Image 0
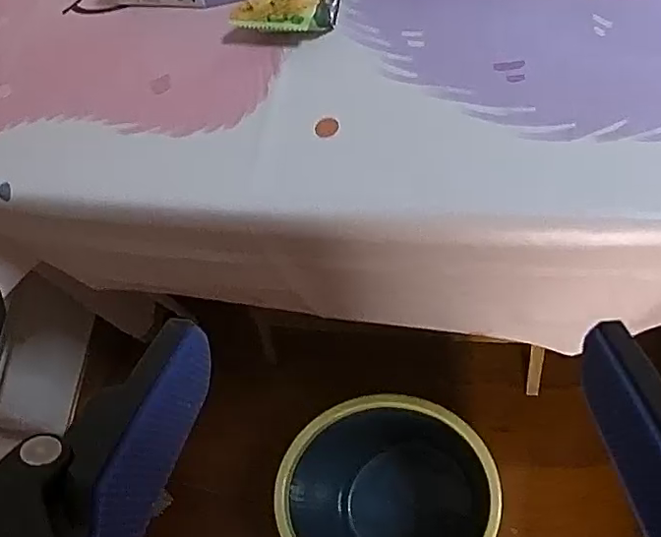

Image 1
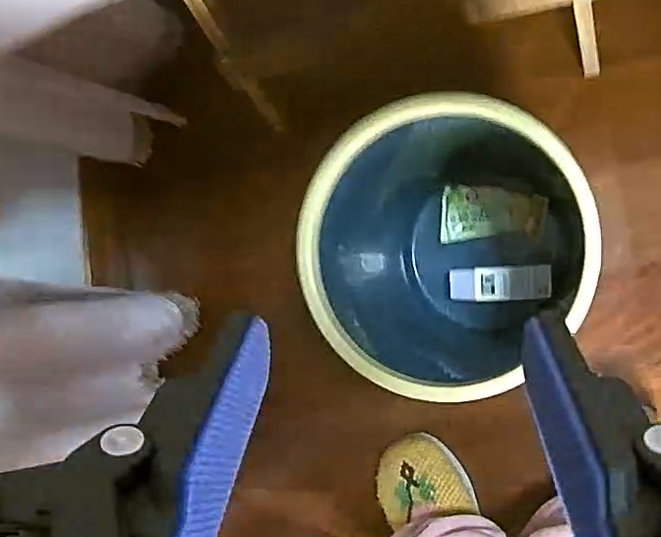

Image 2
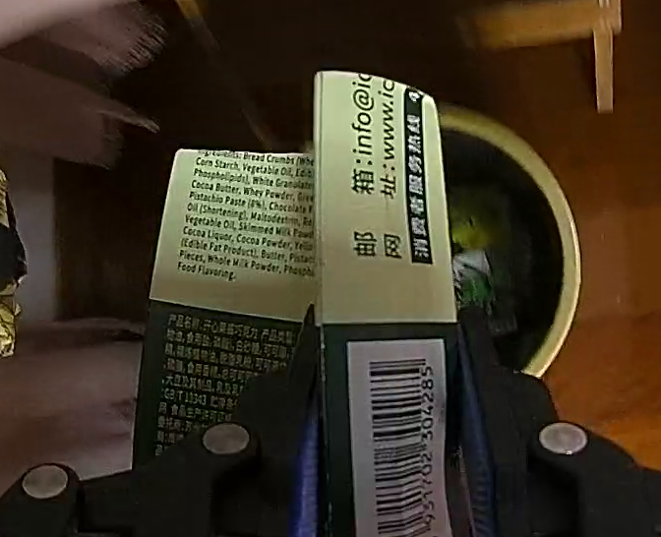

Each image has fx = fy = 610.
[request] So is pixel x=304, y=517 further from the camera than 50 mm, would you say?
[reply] yes
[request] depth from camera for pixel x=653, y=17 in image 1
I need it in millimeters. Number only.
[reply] 590
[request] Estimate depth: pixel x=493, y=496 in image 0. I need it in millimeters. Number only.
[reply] 619
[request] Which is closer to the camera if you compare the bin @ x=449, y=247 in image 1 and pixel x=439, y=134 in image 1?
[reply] pixel x=439, y=134 in image 1
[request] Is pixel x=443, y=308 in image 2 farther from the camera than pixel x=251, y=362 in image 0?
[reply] no
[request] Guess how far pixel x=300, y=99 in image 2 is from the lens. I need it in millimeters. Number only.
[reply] 679
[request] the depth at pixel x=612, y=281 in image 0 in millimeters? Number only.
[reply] 285
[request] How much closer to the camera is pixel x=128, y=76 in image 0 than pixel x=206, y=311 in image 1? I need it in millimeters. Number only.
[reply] 452
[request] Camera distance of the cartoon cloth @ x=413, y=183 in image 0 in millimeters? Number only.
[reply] 289
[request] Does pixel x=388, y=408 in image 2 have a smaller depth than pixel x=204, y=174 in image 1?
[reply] yes
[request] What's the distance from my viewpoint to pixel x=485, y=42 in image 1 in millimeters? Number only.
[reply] 667
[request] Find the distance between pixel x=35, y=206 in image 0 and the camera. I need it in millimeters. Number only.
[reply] 349
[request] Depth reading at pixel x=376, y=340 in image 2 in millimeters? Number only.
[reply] 98
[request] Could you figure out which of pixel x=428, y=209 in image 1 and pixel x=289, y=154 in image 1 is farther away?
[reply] pixel x=289, y=154 in image 1
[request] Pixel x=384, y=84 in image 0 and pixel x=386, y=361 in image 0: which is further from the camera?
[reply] pixel x=386, y=361 in image 0
